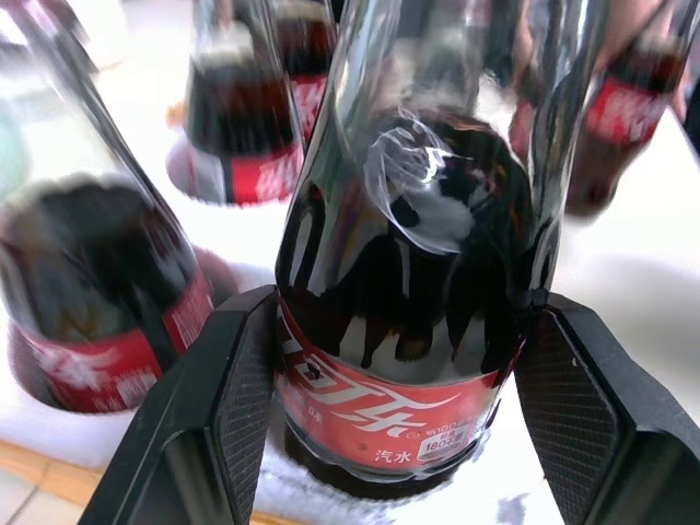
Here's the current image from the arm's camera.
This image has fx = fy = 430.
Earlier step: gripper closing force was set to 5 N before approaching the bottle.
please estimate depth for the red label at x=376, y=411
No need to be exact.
3 in
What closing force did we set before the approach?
The closing force was set to 5 N.
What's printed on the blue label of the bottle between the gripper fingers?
Label's red, with white Chinese characters.
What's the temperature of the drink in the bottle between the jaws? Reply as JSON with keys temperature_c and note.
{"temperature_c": null, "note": "can't tell from a photo"}
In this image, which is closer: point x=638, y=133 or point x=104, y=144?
Point x=104, y=144
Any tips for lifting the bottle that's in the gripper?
Grip firmly but gently, keep it upright.
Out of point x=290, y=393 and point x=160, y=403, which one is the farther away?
Point x=290, y=393
